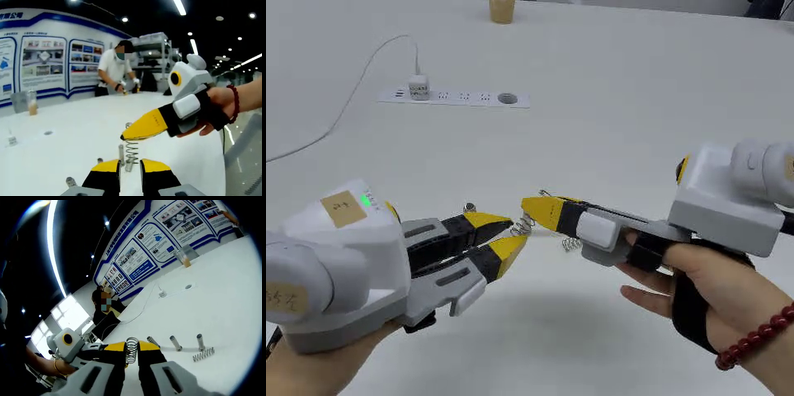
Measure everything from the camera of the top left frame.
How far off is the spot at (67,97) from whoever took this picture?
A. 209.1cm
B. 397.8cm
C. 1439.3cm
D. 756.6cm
A
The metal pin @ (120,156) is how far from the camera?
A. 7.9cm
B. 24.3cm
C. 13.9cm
B
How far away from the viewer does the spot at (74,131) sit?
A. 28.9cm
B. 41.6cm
B
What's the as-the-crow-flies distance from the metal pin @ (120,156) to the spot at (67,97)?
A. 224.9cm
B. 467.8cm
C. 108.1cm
A
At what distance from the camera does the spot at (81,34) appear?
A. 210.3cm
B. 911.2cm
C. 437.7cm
A
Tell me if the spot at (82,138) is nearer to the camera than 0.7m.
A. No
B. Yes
B
